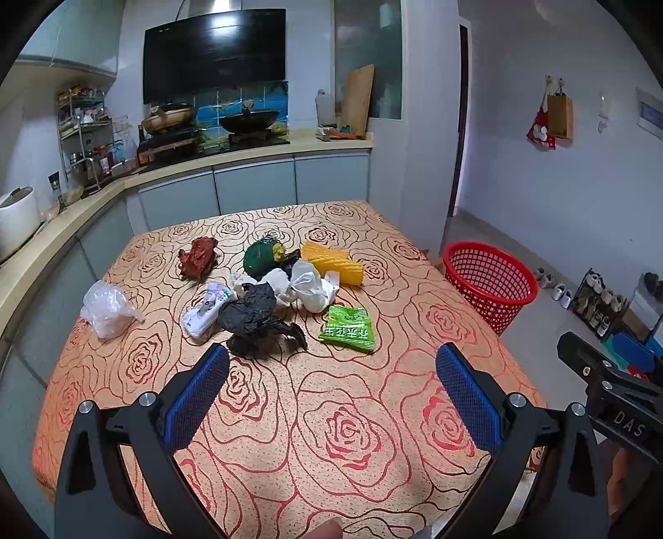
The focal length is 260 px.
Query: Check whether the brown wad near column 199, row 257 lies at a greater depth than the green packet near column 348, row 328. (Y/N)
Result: Y
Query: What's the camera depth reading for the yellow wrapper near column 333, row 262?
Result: roughly 34.7 cm
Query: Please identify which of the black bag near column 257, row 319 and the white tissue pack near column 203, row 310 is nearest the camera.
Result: the black bag
